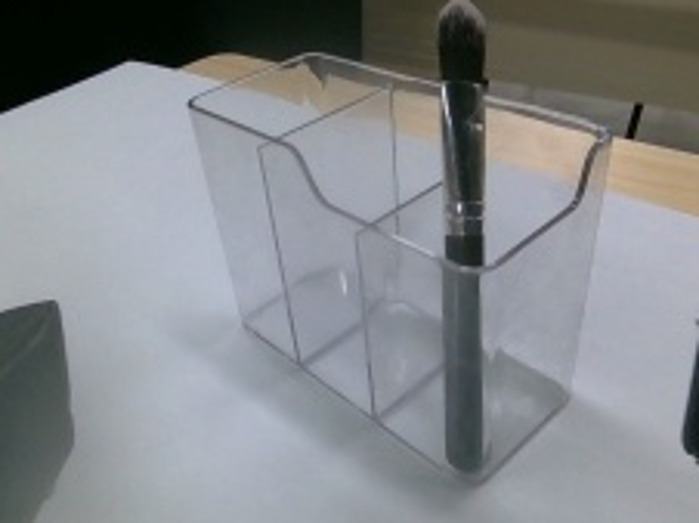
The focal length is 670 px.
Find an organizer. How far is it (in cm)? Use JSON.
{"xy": [320, 131], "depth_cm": 22.1}
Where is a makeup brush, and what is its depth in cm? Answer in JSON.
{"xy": [462, 26], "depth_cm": 19.4}
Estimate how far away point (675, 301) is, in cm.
26.7
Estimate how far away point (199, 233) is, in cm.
35.3
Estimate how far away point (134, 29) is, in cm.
95.4
